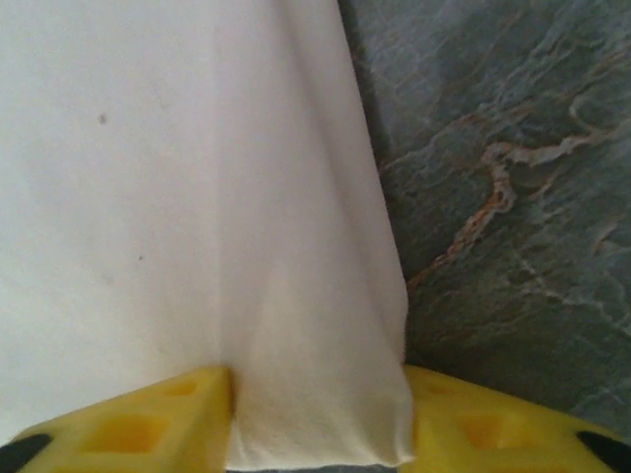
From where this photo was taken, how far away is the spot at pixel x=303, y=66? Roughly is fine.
7cm

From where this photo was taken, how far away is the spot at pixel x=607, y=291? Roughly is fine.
7cm

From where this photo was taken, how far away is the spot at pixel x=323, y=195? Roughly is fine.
7cm

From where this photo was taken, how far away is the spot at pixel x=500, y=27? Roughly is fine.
7cm

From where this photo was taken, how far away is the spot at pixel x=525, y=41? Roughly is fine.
7cm

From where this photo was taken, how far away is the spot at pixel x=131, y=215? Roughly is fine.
9cm

